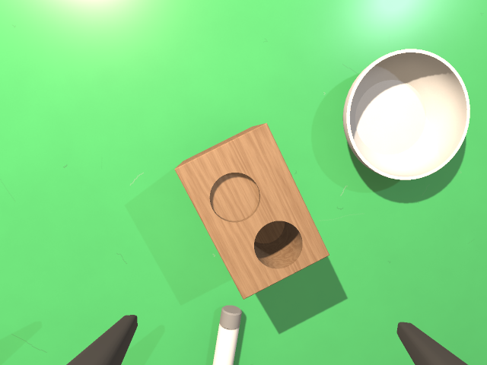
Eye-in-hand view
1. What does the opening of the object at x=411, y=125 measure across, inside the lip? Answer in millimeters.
85
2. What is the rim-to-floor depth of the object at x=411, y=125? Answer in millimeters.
26
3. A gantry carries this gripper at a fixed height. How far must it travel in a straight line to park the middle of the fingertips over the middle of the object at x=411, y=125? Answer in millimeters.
143
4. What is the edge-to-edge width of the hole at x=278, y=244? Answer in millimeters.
29
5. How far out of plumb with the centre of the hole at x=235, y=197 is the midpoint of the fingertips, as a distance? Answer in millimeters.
28
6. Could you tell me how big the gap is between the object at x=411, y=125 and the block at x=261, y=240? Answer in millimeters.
54
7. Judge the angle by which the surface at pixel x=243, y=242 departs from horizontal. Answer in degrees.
0
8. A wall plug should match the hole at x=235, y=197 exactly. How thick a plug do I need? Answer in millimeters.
29
